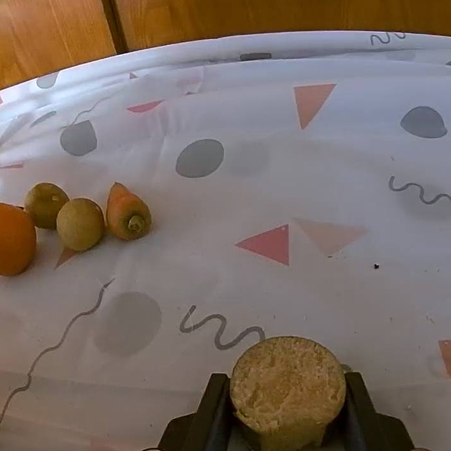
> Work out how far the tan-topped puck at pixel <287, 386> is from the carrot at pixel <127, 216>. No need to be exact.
12 cm
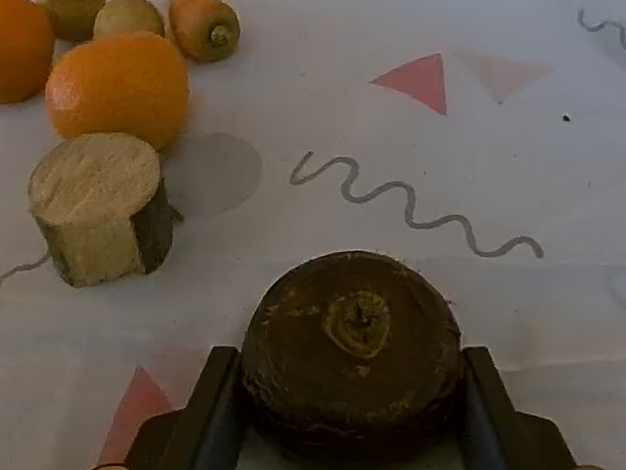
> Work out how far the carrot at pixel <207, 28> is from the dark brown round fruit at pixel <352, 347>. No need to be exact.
12 cm
